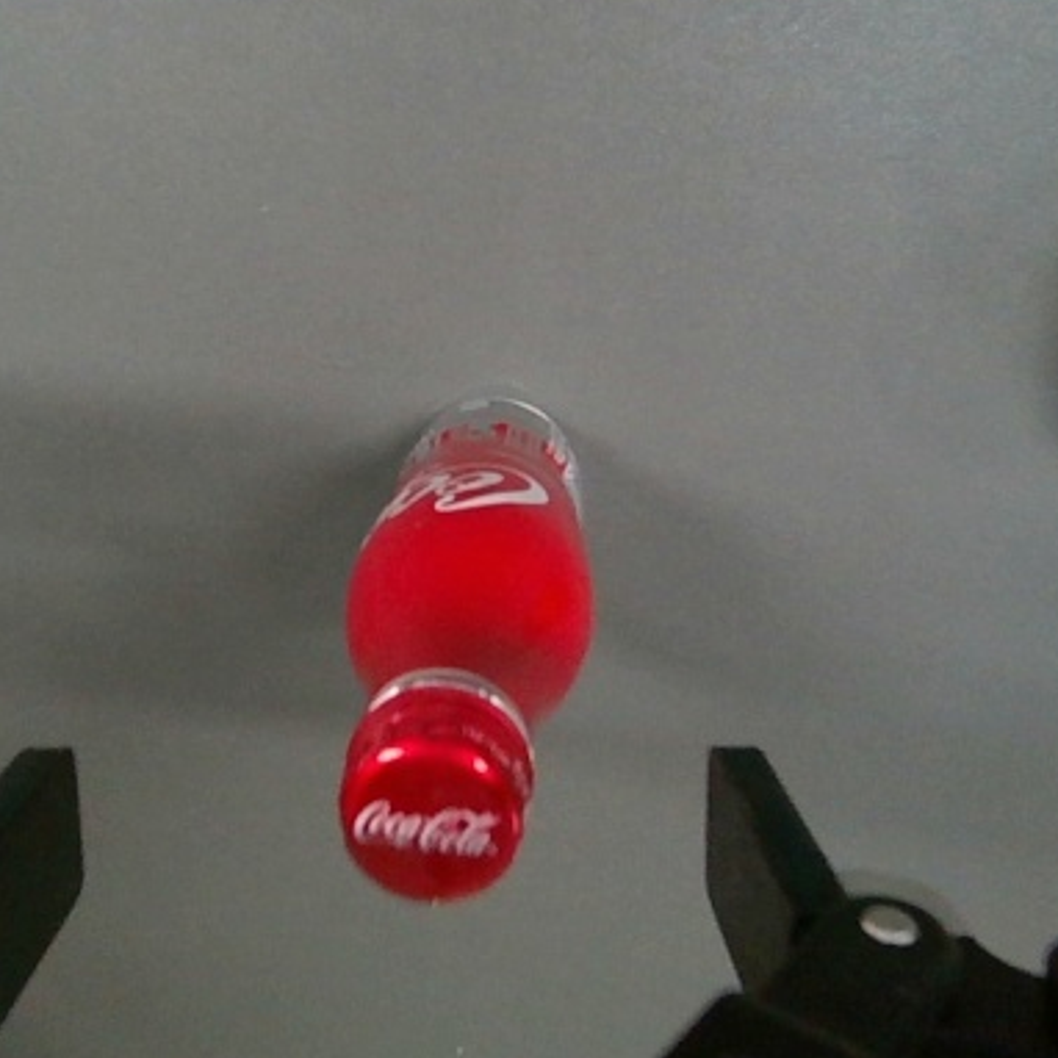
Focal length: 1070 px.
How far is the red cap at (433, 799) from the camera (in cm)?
14.9
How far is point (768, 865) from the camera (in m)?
0.107
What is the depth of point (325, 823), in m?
0.356
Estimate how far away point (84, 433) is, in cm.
33.5
